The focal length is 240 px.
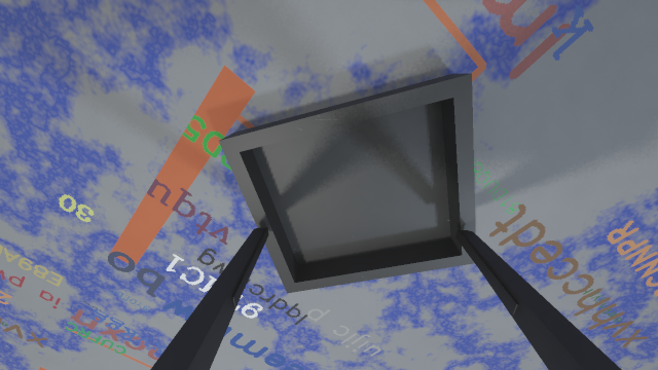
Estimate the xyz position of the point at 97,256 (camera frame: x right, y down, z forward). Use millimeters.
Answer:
(-137, 42, 144)

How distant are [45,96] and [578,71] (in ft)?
0.722

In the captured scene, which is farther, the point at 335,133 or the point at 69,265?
the point at 69,265

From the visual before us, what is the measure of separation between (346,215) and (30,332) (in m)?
0.250

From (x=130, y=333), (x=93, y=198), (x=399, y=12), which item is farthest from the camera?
(x=130, y=333)

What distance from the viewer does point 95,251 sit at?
0.468 feet

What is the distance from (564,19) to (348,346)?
0.202 meters

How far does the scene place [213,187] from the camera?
0.122 m

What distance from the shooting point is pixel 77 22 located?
0.310ft

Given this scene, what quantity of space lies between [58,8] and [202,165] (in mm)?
76

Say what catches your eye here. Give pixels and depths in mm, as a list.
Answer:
- tray (363,184): 114 mm

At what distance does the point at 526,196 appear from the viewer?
0.117 meters

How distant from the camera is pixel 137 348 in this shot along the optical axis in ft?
0.591

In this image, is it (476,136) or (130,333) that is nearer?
(476,136)

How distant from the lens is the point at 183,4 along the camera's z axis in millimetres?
91

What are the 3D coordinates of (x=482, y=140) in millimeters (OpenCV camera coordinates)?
(67, -19, 106)

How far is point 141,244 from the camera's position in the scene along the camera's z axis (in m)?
0.139

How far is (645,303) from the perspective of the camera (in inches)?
5.55
